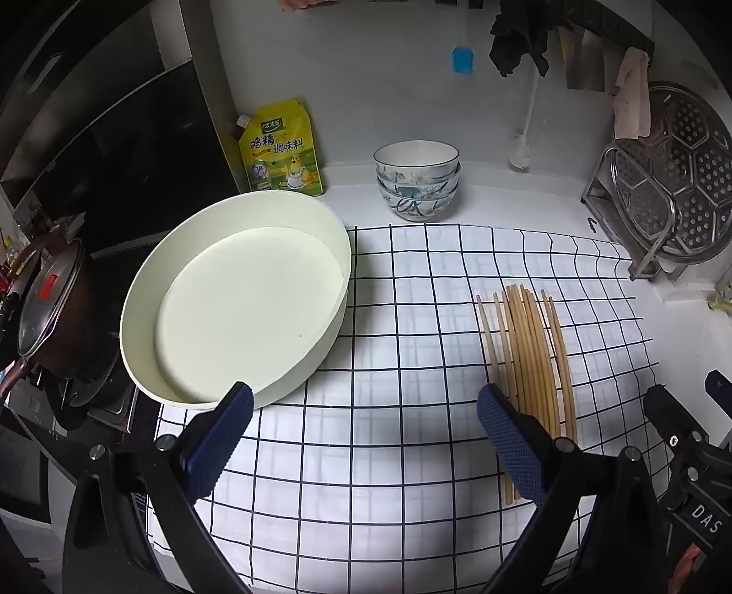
**How far is the white round tray at 320,219 from where the picture was taken in centimeters? Leave out the unit.**
32.3

**Which is farther away in this picture, the spot at 420,262 or the spot at 169,399?**
spot at 420,262

**Can you tell how far the checked cloth at 389,457 is from the camera in centimeters? Leave out the unit.**
23.0

**Find the distance between the spot at 231,358 and the camera. [centimeters] Leave out the unit.**
26.9

**What's the length of the vector from the spot at 169,399 to the checked cloth at 389,457 in centimeters? Leave out the unit.**
21.0

**I want to know how far the spot at 263,536 is from the camera. [centimeters] Leave out the unit.**
18.4

**Is the spot at 451,277 farther from the camera than the spot at 232,368? Answer yes or no.**
Yes.

**distance camera the spot at 340,495
[centimeters] Leave out the unit.**
21.1

